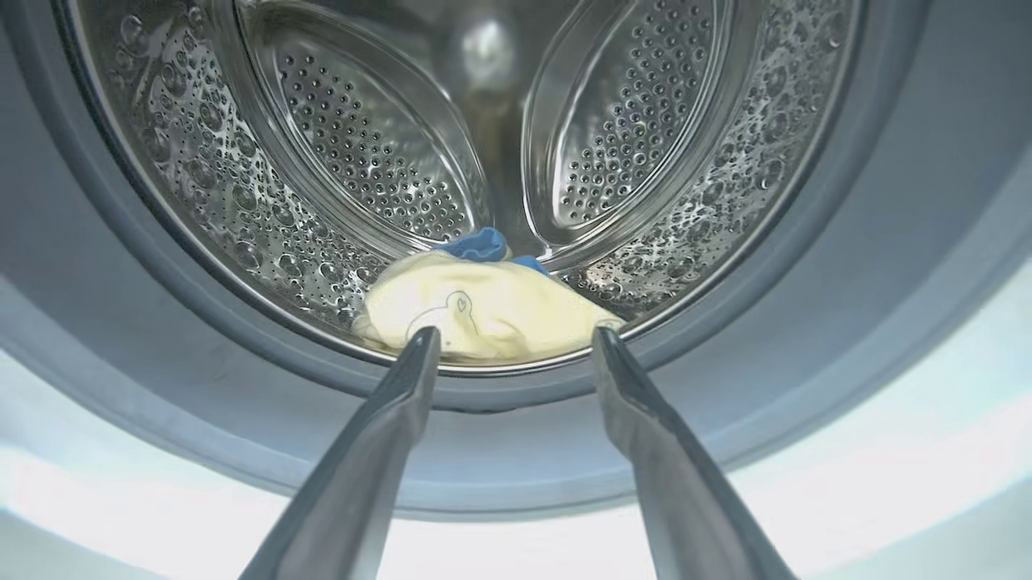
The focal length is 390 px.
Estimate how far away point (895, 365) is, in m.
0.119
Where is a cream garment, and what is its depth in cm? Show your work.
Position in the image: (506, 312)
Opposite edges: (482, 359), (497, 262)
Size in the image = sqrt((497 - 482)**2 + (359 - 262)**2) = 98 px
Physical size ~ 6.4 cm
Depth = focal length * physical size / size in the image = 390 * 6.4 / 98 = 25.5 cm
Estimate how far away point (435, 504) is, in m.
0.172
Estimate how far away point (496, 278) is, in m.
0.257
